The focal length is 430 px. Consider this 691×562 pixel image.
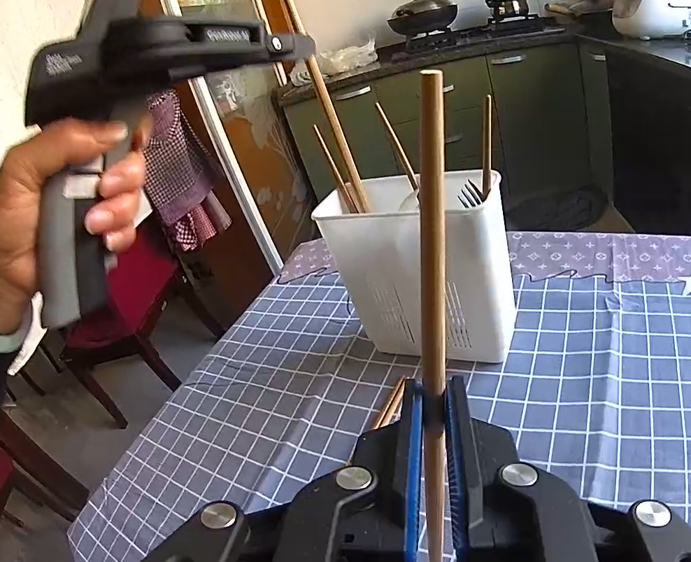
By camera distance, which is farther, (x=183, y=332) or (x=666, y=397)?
(x=183, y=332)

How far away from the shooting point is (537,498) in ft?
0.218

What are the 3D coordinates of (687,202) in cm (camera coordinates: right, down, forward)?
(92.6, -22.9, 89.6)

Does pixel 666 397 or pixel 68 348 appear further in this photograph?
pixel 68 348

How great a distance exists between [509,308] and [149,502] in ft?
1.292

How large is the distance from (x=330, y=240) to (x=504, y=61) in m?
1.555

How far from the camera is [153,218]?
1511 mm

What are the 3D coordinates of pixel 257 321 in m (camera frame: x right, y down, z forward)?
(-0.114, 0.051, 0.547)

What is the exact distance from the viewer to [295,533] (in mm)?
66

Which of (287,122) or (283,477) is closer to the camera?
(283,477)

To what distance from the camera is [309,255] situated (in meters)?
0.639

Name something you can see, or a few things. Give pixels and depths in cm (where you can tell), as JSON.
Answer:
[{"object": "metal fork", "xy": [471, 194]}, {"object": "white caddy", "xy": [479, 278], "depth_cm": 30.0}]

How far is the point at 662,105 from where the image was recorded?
0.884 meters

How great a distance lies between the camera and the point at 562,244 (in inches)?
17.72

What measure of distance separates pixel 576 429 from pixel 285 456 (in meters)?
0.243

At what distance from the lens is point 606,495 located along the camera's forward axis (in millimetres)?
223

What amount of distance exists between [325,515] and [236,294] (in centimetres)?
167.2

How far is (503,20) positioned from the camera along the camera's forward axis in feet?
5.247
